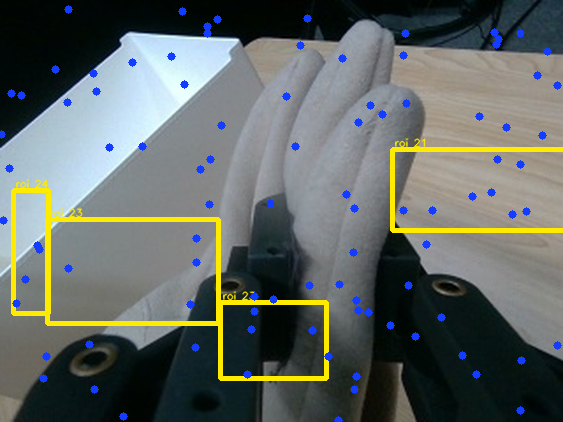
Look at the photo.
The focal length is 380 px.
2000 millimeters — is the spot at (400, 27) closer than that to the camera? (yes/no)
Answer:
Yes.
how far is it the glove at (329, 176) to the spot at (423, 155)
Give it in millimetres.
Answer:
275
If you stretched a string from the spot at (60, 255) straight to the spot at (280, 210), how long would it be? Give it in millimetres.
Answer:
198
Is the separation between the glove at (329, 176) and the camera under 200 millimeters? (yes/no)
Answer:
Yes.
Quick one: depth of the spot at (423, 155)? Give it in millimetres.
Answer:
331
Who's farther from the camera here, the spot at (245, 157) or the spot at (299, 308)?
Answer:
spot at (245, 157)
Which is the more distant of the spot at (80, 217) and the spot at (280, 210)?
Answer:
spot at (80, 217)
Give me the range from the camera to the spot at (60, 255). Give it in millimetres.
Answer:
236
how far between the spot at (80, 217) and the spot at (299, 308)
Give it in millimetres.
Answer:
202
